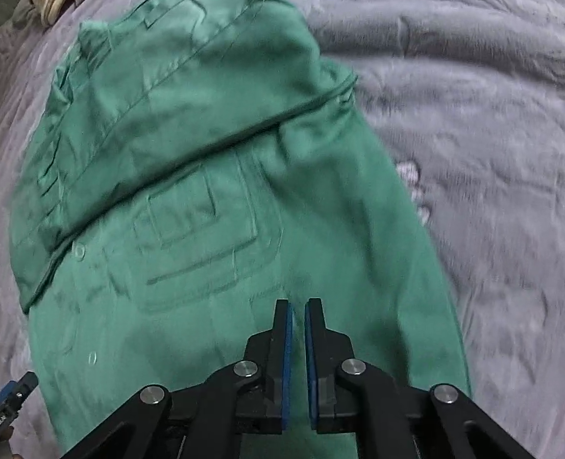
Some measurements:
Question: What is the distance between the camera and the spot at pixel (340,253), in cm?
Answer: 13.9 cm

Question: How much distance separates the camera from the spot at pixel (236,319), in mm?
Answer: 159 mm

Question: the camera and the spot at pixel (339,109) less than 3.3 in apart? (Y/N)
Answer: N

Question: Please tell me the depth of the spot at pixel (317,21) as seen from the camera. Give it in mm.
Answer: 175 mm

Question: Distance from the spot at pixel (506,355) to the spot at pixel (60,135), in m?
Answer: 0.471 m

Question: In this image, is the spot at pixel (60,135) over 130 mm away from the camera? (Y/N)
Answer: Y

